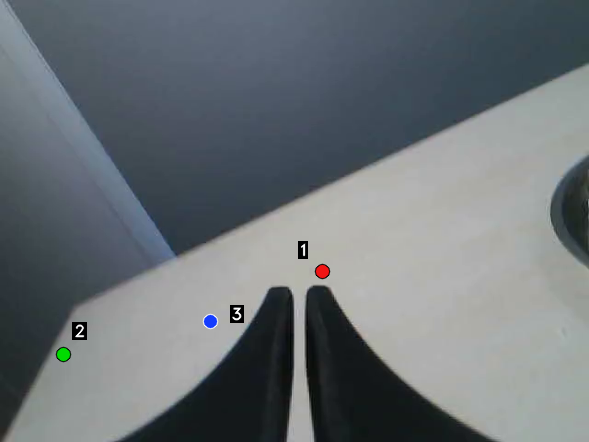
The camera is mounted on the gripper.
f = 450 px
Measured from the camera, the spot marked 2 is 27 inches away.
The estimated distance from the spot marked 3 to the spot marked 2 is 11 inches.
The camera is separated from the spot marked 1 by 22 inches.
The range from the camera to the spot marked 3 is 22 inches.
